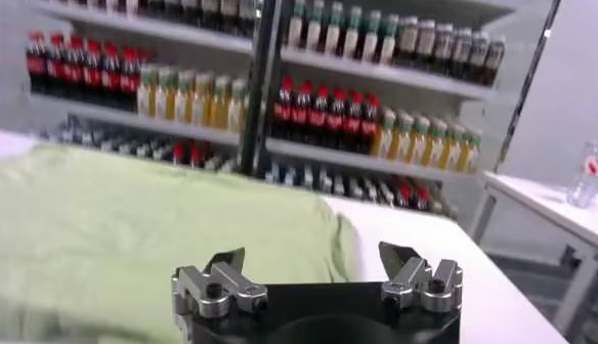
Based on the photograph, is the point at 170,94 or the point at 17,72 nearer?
the point at 170,94

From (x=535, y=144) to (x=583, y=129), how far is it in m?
0.284

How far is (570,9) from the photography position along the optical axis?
1.741 meters

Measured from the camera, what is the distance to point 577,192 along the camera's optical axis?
88.5 centimetres

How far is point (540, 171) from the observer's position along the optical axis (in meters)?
2.083

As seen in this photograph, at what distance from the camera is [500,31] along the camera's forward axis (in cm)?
132.0

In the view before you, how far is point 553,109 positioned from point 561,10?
524mm

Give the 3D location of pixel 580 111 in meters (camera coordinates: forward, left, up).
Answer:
(1.944, -1.646, 0.356)

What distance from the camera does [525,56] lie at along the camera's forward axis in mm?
1219

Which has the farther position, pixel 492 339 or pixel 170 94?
pixel 170 94

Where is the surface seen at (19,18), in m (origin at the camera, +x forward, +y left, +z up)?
(1.325, 1.064, 0.583)

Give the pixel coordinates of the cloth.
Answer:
(127, 233)

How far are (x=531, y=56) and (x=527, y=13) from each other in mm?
161

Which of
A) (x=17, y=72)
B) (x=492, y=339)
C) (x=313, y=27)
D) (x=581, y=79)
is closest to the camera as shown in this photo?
(x=492, y=339)

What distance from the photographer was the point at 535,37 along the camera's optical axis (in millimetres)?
1192

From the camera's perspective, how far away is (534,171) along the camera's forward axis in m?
2.082

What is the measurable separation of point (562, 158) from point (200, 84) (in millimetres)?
2193

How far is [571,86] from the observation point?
74.44 inches
